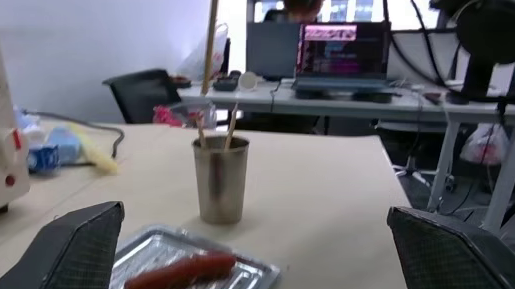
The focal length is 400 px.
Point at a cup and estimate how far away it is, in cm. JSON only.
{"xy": [221, 169], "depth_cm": 40.1}
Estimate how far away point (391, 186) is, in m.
0.527
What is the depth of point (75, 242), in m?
0.072
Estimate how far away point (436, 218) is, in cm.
8.7
